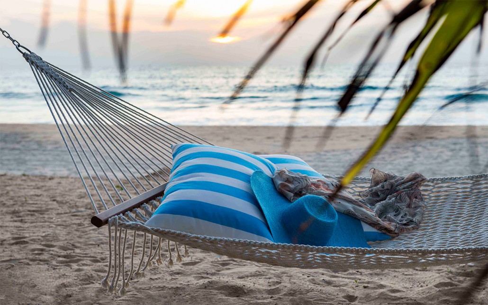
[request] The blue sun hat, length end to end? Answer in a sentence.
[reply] Measured end to end, the blue sun hat is approximately 43 centimetres.
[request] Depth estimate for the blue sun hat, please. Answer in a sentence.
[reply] From the lens, the blue sun hat is about 210 centimetres away.
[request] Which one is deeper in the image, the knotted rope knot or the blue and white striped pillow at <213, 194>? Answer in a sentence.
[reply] Depth comparison of the blue and white striped pillow at <213, 194> and the knotted rope knot: the farther is the knotted rope knot.
